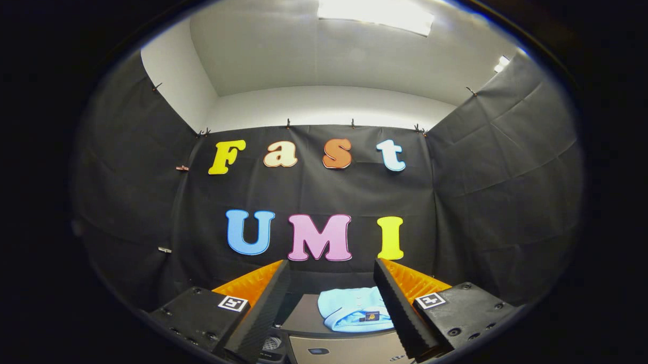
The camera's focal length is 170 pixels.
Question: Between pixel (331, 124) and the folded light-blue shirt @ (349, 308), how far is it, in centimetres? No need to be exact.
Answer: Best guess: 129 cm.

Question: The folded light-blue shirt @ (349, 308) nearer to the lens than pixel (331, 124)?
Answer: yes

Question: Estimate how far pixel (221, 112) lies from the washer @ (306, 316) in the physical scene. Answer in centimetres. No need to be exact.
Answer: About 231 cm.

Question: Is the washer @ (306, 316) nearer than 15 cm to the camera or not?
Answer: no

